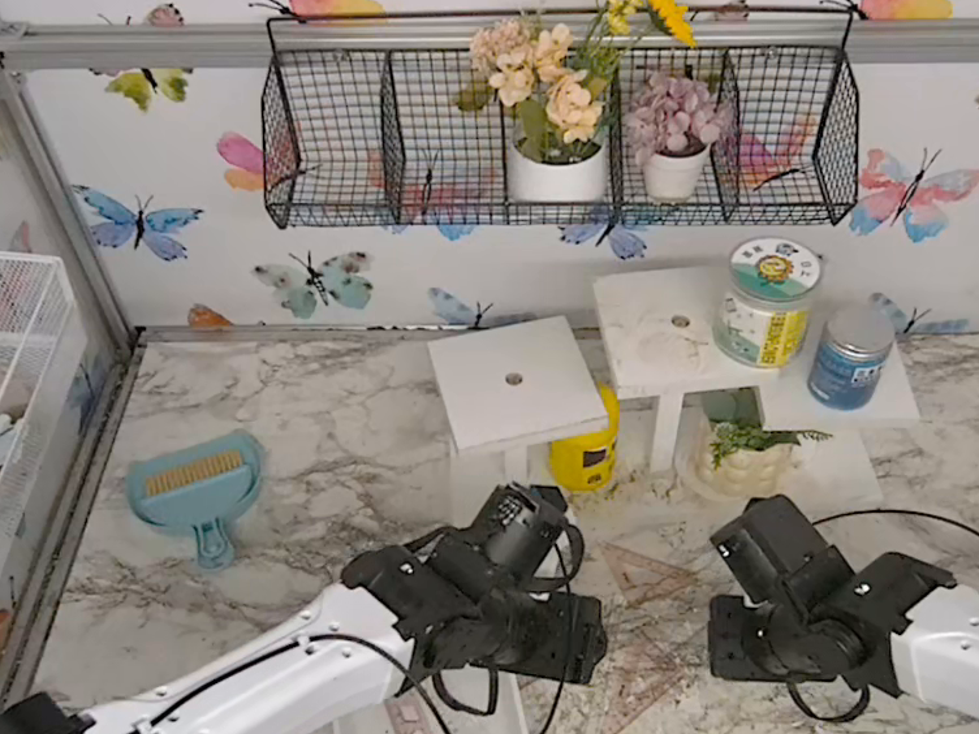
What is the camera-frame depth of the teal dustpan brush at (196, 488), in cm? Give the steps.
Edges: (130, 506), (262, 470)
Real size ≈ 14.5 cm
Size in pixels = √((262 - 130)² + (506 - 470)²) = 137 px
Focal length ≈ 980 px
Depth = focal length × real size / size in pixels = 980 × 14.5 / 137 = 103.7 cm
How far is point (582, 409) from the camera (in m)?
0.950
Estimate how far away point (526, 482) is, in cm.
107.1
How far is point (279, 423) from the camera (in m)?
1.150
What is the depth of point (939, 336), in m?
1.247
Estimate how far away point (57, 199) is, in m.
1.084
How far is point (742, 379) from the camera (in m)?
0.888
